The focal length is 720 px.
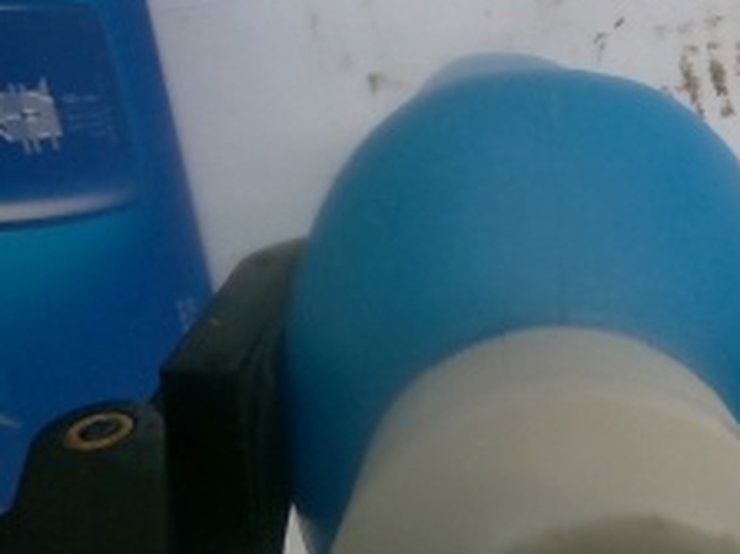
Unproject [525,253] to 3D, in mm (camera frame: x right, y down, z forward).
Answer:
(16, -2, 71)

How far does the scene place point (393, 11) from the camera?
27.8cm

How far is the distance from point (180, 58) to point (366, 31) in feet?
0.248

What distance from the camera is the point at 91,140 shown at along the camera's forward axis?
231 mm

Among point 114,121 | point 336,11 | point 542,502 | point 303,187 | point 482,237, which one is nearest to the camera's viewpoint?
point 542,502

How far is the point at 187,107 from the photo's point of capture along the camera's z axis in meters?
0.298

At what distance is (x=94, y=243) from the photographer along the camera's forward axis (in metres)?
0.228

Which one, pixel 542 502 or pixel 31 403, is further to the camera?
pixel 31 403

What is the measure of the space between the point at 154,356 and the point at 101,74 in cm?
9.7

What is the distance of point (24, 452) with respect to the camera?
185 mm

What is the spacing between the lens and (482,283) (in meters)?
0.071

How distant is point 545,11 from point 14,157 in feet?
0.628

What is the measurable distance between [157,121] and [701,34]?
21.4cm

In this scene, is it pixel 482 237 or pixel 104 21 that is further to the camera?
pixel 104 21

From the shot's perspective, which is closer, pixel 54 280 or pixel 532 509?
pixel 532 509

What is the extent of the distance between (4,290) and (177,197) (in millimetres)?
115

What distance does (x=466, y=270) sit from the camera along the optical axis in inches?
2.84

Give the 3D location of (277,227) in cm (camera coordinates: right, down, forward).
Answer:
(-3.8, -2.1, 30.8)

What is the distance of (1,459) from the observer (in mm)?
177

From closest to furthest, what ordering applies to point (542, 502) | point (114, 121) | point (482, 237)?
point (542, 502) < point (482, 237) < point (114, 121)

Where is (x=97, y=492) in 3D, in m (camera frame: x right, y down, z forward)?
(-0.022, 0.018, 0.062)

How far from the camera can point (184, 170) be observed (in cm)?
30.4
